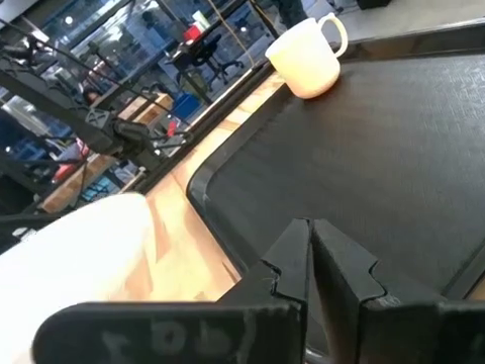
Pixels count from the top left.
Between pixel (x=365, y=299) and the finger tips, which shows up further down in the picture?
Pixel (x=365, y=299)
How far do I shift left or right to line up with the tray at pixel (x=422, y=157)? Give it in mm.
Right by 108 millimetres
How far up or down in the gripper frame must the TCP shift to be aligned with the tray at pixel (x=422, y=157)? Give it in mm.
Down by 25 millimetres
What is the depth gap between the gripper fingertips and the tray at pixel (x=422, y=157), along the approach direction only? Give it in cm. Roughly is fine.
18 centimetres
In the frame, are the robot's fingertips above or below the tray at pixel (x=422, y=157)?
Below
